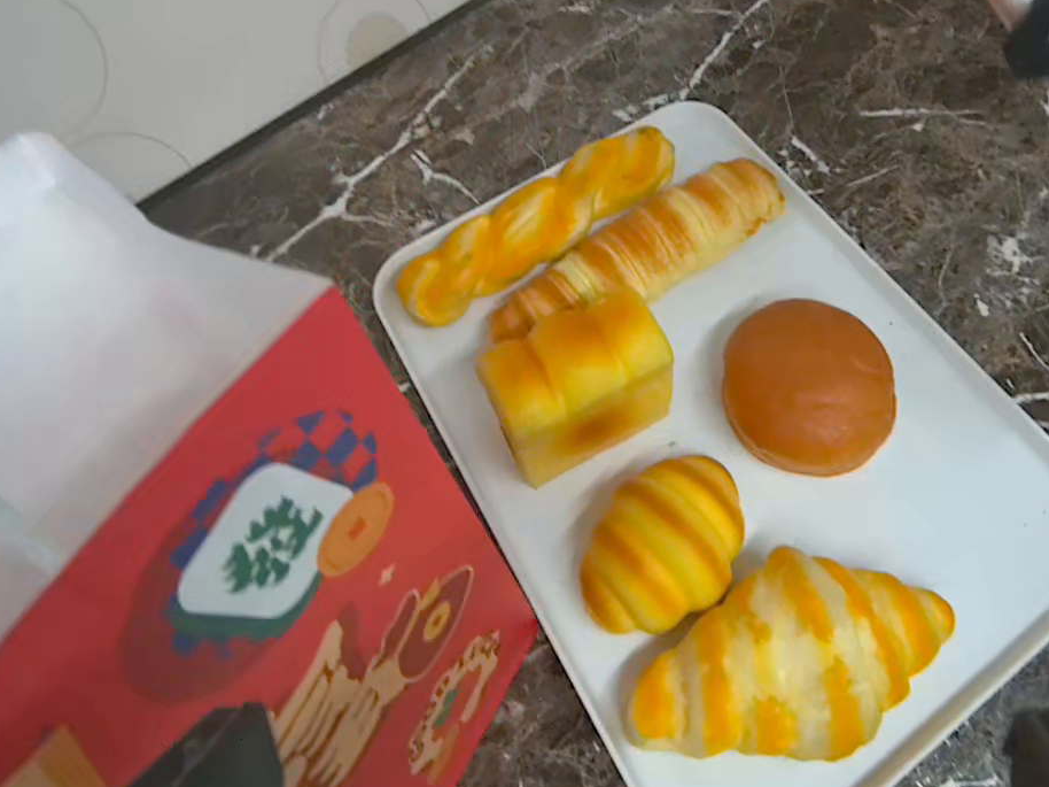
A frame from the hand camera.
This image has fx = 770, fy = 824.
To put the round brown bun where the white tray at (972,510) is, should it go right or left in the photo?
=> right
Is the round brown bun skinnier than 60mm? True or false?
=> false
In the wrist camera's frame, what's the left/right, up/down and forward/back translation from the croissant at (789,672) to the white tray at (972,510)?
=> 111mm to the right, 45mm up and 77mm forward
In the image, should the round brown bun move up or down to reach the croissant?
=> down
